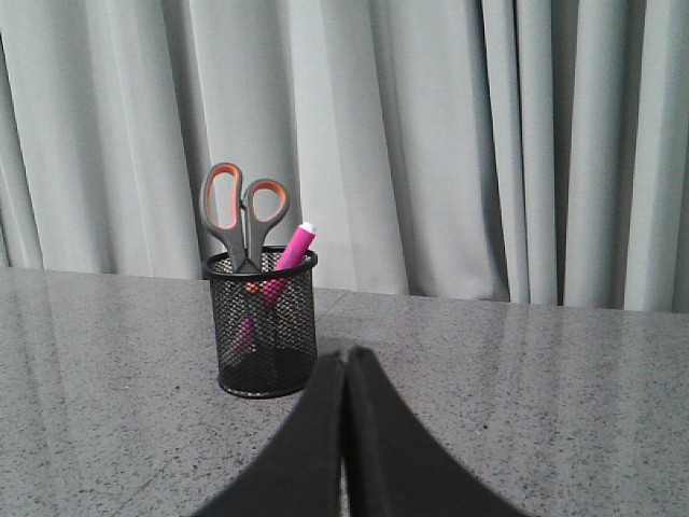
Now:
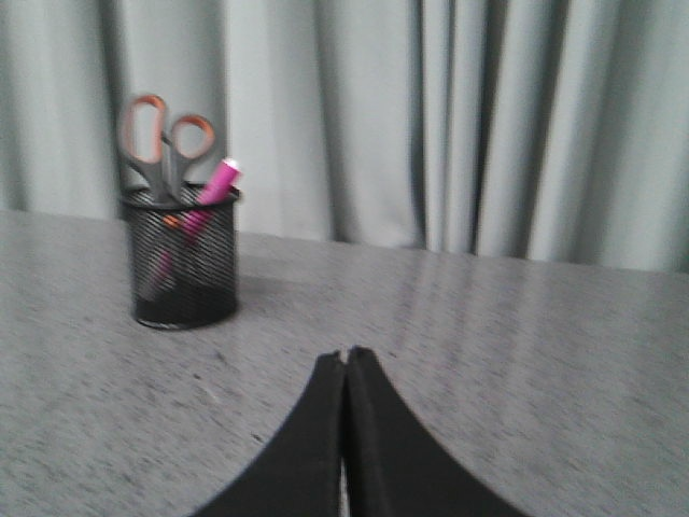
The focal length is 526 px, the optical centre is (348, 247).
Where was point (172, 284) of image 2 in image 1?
[255, 351]
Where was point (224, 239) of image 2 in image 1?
[302, 303]
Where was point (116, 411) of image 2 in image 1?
[208, 491]
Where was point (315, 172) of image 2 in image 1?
[388, 227]
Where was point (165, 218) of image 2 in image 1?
[245, 285]
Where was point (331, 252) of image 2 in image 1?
[407, 307]
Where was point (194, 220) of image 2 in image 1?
[272, 285]
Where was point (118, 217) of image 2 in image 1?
[201, 277]
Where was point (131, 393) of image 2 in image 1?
[221, 470]
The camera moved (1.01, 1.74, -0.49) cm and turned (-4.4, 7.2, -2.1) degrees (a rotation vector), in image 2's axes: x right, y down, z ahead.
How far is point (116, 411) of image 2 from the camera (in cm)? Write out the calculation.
Match in image 1: (208, 491)
Lens distortion: small
With the camera's turn undone = (208, 491) rotated by (4.4, -7.2, 2.1) degrees = (132, 446)
Disparity in y = 446 - 411 = 35 px
Pixels from centre = 446 - 247 = 199 px
Depth = (focal length * move down - pixels from centre * move ahead) / disparity = (526 * 1.74 - 199 * (-0.49)) / 35 = (915.24 - (-97.51)) / 35 = 1012.75 / 35 = 28.9 cm
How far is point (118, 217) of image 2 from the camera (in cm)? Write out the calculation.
Match in image 1: (201, 277)
Lens distortion: small
With the camera's turn undone = (201, 277) rotated by (4.4, -7.2, 2.1) degrees = (127, 230)
Disparity in y = 230 - 217 = 13 px
Pixels from centre = 230 - 247 = -17 px
Depth = (focal length * move down - pixels from centre * move ahead) / disparity = (526 * 1.74 - (-17) * (-0.49)) / 13 = (915.24 - 8.33) / 13 = 906.91 / 13 = 69.8 cm
